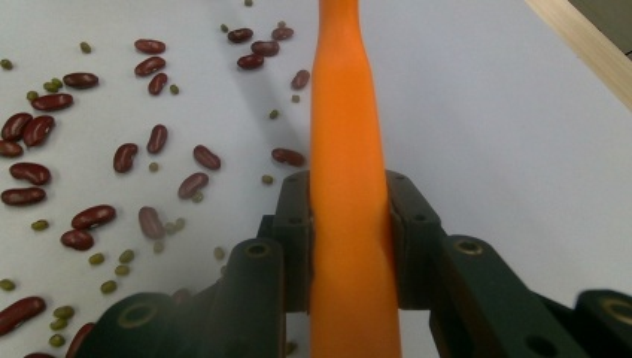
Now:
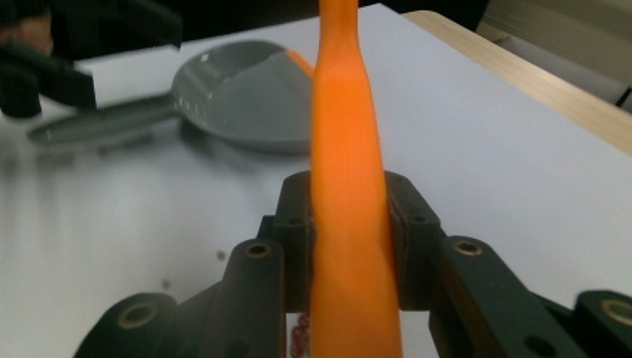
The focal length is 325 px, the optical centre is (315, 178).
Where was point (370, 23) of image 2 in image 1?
out of view
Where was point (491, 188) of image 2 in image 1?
[413, 40]
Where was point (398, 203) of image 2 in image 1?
on the gripper
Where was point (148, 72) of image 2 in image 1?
out of view
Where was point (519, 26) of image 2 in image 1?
out of view
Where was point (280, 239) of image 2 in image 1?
on the gripper
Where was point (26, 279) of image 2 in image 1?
out of view
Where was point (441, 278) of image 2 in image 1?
on the gripper
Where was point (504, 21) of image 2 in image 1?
out of view
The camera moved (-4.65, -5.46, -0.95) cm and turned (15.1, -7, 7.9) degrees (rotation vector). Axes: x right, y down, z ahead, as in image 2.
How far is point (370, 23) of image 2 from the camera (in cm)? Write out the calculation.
Same point in image 1: out of view, so can't triangulate
Depth by eye ≈ 44.7 cm
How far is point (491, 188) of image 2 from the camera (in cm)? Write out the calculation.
Same point in image 1: (413, 40)
Lens distortion: small
Corrected for the turn = (413, 40) rotated by (-15.1, 7, -7.9) degrees = (435, 115)
Disparity in y = 115 - 188 = -73 px
Pixels from centre = 115 - 178 = -63 px
Depth = (focal length × move down - pixels from centre × move ahead) / disparity = (325 × (-5.46) - (-63) × (-0.95)) / (-73) = (-1774.5 - 59.85) / (-73) = -1834.35 / (-73) = 25.1 cm
